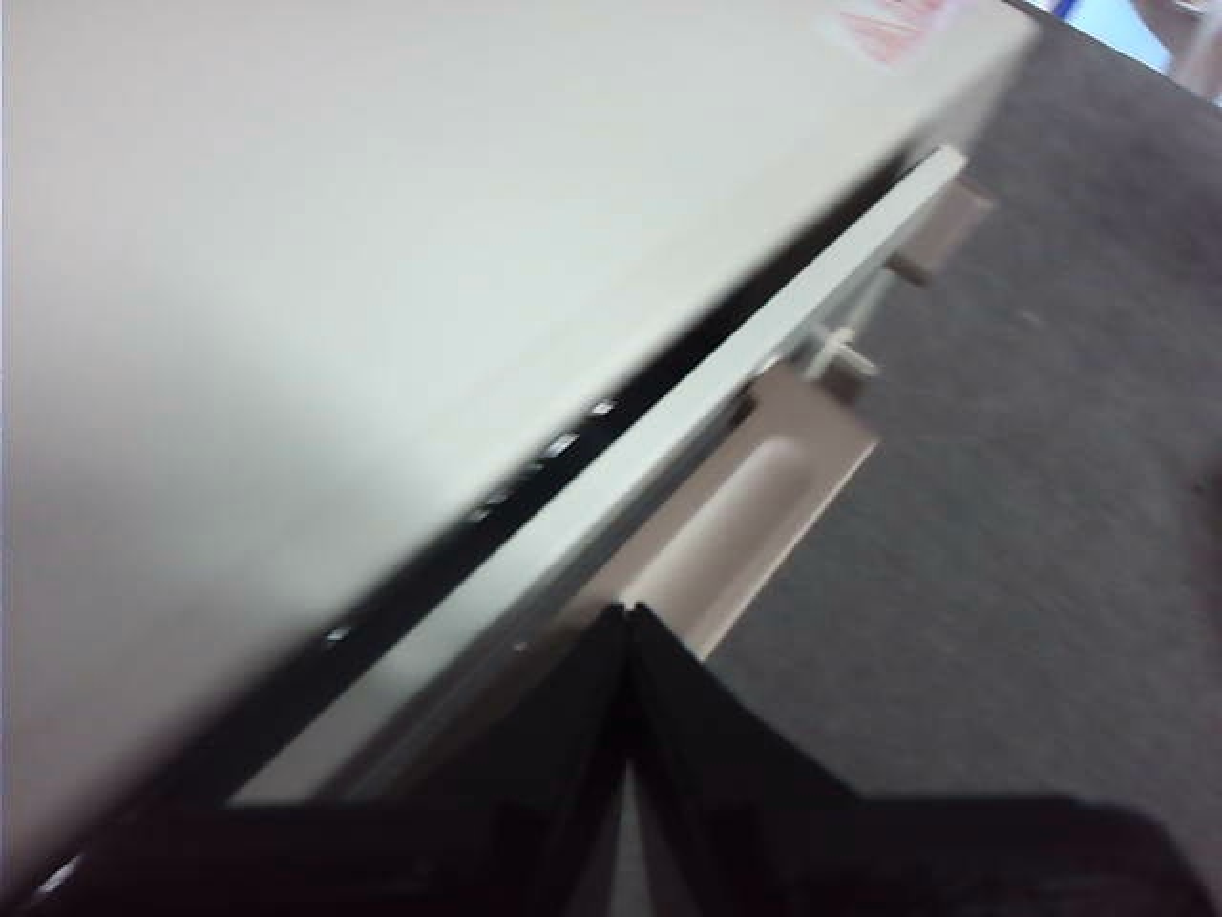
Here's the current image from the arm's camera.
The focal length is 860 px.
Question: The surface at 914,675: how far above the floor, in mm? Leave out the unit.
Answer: 0

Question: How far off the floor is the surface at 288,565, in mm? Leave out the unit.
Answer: 201

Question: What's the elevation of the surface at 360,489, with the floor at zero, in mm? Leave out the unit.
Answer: 201

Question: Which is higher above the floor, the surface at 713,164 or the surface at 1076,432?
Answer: surface at 713,164

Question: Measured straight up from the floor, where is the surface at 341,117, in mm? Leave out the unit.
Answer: 203

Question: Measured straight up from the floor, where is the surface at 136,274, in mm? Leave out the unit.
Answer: 201

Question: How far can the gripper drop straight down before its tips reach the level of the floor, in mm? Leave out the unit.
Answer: 194

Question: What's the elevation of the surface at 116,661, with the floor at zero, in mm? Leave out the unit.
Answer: 200

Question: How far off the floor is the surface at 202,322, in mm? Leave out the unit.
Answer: 201

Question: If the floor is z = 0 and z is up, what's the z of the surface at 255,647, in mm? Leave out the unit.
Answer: 199

